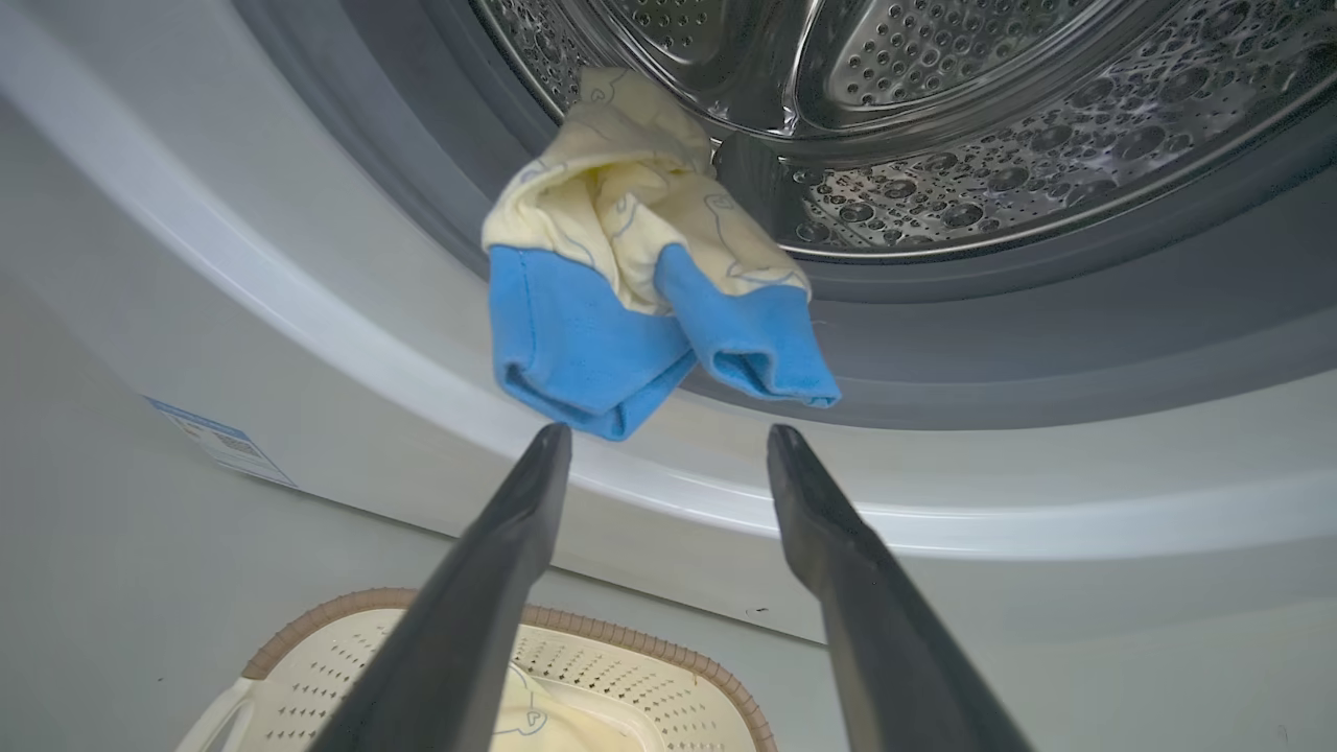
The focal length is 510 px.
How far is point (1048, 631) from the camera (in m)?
0.284
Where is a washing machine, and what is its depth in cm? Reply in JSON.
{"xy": [192, 210], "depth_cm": 16.7}
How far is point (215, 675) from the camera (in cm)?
33.2
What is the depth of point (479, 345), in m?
0.214
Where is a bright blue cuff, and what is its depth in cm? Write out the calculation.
Location: (591, 358)
Edge pixels: (489, 293), (664, 399)
Apparent size = √((664 - 489)² + (399 - 293)²) = 205 px
Actual size ≈ 6.0 cm
Depth = focal length × actual size / apparent size = 510 × 6.0 / 205 = 14.9 cm
